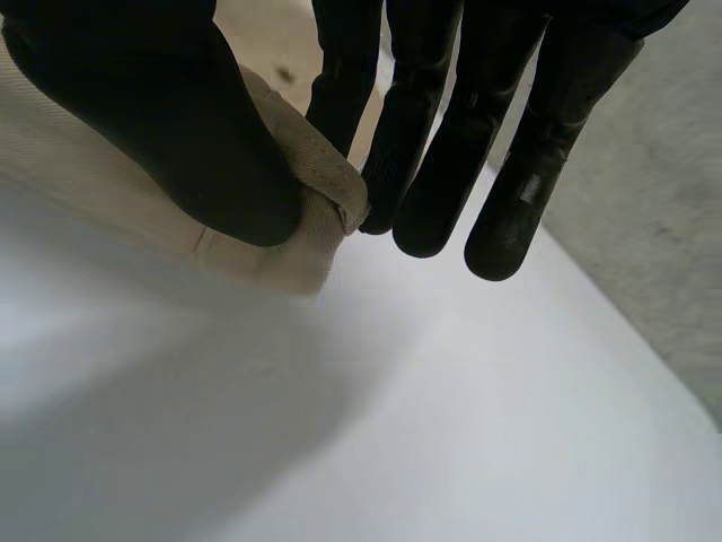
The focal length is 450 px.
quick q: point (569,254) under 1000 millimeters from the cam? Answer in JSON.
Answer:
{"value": true}
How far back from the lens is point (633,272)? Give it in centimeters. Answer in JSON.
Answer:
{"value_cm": 58.3}
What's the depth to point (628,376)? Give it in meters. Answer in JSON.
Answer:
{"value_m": 0.502}
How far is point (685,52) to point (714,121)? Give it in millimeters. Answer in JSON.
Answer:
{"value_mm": 86}
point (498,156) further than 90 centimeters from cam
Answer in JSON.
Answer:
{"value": false}
